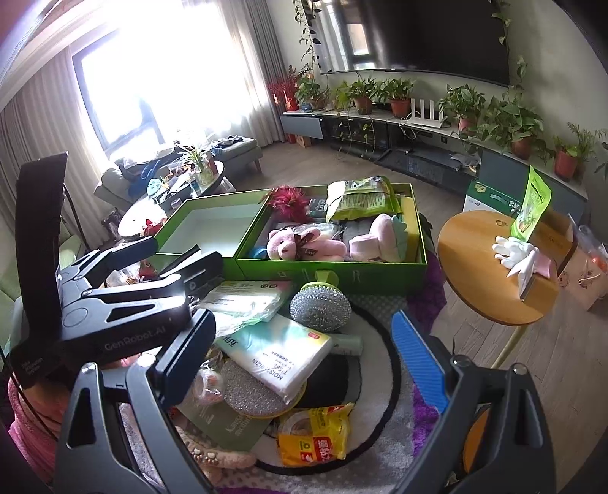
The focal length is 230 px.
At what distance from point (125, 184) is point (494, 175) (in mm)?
2435

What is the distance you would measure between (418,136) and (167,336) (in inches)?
72.13

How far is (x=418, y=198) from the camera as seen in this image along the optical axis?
132.5 centimetres

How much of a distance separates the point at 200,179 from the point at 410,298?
111.3cm

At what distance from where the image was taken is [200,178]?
1.069m

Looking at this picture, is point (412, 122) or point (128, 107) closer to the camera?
point (412, 122)

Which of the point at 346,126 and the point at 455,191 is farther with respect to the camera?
the point at 346,126

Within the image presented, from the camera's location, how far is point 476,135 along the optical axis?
0.895 metres

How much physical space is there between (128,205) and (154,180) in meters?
0.380

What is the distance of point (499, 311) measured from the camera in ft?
1.129

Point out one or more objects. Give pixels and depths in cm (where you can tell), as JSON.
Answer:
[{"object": "green pouch", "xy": [531, 205]}, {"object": "round wooden side table", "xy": [475, 266], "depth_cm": 43.6}, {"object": "white glove", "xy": [512, 246]}, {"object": "yellow packet", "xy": [315, 436], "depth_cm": 18.7}, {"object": "tissue pack", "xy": [281, 357], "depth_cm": 23.8}]

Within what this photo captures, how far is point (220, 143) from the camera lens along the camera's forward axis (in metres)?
1.821

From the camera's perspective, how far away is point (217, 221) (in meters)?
0.568

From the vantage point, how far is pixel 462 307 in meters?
0.773

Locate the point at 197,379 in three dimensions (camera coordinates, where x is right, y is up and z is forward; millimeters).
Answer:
(-124, -152, 216)

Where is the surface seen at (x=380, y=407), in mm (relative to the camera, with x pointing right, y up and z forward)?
(86, -182, 210)

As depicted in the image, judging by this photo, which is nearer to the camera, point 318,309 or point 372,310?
point 318,309

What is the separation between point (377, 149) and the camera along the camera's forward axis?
1.606 meters
